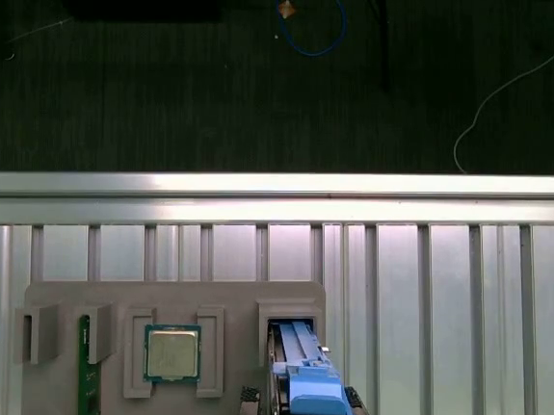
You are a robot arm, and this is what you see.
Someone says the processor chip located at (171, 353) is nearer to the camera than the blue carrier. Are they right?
No
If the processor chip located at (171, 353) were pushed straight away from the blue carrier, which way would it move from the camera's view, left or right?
Left
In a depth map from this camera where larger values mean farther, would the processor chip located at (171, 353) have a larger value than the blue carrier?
Yes
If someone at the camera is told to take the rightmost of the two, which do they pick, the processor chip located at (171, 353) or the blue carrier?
The blue carrier
